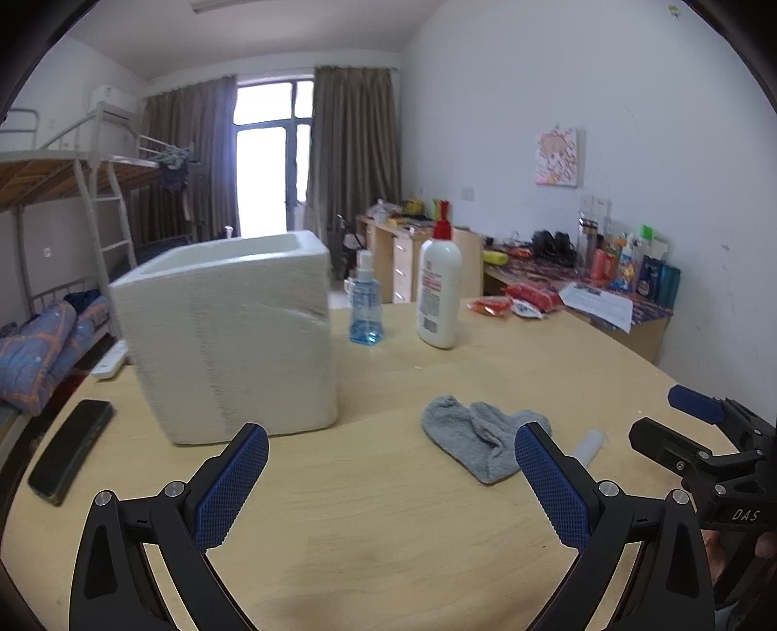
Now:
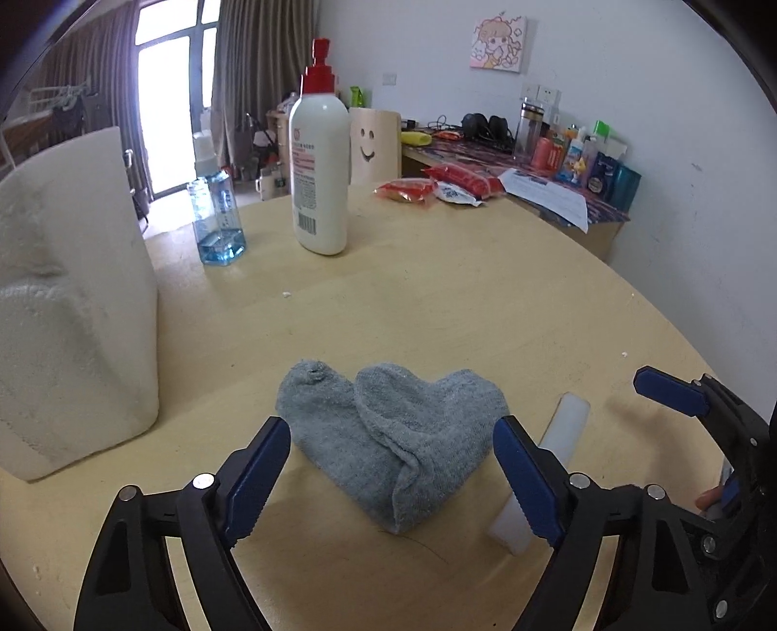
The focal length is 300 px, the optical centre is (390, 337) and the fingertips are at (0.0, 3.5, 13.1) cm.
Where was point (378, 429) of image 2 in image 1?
[483, 426]
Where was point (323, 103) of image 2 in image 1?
[446, 246]
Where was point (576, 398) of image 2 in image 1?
[597, 430]
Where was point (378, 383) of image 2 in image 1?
[482, 408]
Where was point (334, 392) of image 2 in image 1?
[458, 412]
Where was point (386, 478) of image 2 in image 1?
[484, 455]
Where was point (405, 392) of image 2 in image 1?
[496, 415]
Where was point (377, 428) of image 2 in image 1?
[482, 426]
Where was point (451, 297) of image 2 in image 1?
[521, 377]
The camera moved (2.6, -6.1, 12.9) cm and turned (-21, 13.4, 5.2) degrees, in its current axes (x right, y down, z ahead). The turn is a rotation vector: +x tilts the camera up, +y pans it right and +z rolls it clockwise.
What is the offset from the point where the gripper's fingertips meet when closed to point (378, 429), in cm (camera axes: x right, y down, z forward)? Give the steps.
Same point in image 1: (483, 426)
Lens distortion: small
Without the rotation = (483, 426) rotated by (21, -13.4, -5.2) degrees = (410, 307)
Disparity in y = 307 - 429 = -122 px
Pixels from centre = 307 - 337 = -30 px
Depth = (focal length · move down - pixels from centre · move ahead) / disparity = (300 · (-6.1) - (-30) · 12.9) / (-122) = (-1830 - (-387)) / (-122) = -1443 / (-122) = 11.8 cm
Right of the camera = (x - centre x) · depth / focal length = (378 - 390) · 11.8 / 300 = -0.5 cm
Down from the camera = (y - centre y) · depth / focal length = (429 - 337) · 11.8 / 300 = 3.6 cm
Offset = (right, down, depth) - fingertips = (-0.5, 3.6, 11.8) - (0.0, 3.5, 13.1) = (-0.5, 0.1, -1.3) cm
Would closing now pinch that exact spot? yes
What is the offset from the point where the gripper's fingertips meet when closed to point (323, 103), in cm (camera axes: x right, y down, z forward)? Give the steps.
Same point in image 1: (446, 246)
Lens distortion: too large to triangulate
Depth by eye ≈ 17.1 cm
Right of the camera ≈ -5.1 cm
Down from the camera ≈ -17.8 cm
Offset = (right, down, depth) - fingertips = (-5.1, -17.8, 17.1) - (0.0, 3.5, 13.1) = (-5.1, -21.3, 4.0) cm
Would closing now pinch that exact spot? no
